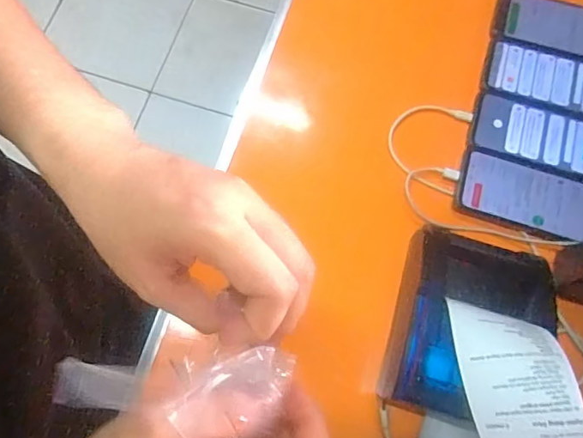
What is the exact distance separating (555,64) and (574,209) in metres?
0.173

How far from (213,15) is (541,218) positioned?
1321mm

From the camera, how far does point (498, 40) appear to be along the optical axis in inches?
23.49

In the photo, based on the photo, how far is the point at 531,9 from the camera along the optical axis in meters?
0.607

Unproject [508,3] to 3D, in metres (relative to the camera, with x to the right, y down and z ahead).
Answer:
(0.261, -0.260, 0.613)

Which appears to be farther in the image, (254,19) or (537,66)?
(254,19)

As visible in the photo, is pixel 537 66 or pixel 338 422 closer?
pixel 338 422

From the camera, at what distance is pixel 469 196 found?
549mm

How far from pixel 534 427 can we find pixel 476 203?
0.244 meters

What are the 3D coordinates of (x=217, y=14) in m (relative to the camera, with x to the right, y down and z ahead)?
(-0.233, -0.643, 1.576)

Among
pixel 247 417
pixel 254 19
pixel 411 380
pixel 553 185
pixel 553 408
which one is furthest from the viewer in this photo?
pixel 254 19

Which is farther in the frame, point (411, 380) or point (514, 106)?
point (514, 106)

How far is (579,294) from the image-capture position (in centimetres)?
51.1

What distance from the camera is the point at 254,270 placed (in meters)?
0.210

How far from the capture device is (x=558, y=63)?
586 mm

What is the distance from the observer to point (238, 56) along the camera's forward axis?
5.140 feet

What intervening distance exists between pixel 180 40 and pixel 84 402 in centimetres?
154.2

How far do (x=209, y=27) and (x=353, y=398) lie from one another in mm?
1364

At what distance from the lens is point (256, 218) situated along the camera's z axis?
0.227 metres

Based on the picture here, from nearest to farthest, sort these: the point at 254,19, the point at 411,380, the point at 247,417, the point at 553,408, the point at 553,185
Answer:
the point at 247,417, the point at 553,408, the point at 411,380, the point at 553,185, the point at 254,19

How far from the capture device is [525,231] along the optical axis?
53.4cm

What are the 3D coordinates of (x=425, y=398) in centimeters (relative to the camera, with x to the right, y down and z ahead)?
(11.5, 15.4, 44.3)

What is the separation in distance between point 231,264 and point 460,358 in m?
0.265
